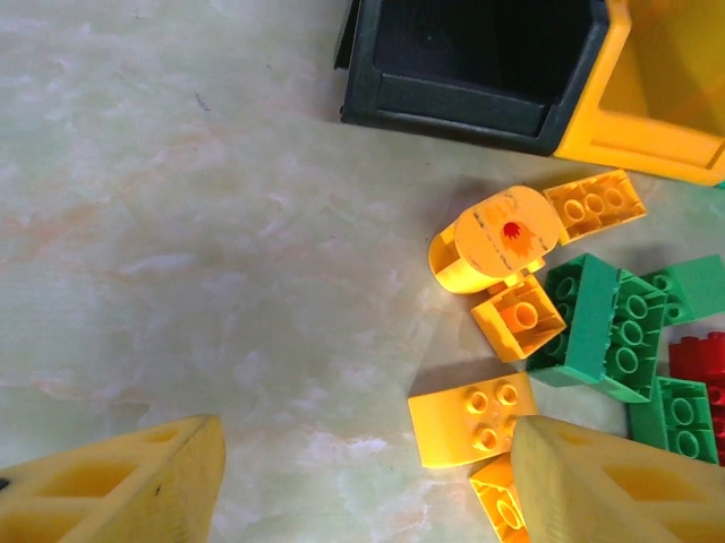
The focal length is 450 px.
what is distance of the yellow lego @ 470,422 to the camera About 195mm from the camera.
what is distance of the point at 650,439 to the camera About 222mm from the camera.
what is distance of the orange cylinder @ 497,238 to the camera About 214mm from the camera.
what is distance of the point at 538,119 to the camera About 235mm from the camera.
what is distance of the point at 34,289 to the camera About 182mm from the camera.
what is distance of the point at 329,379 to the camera About 204mm from the camera.
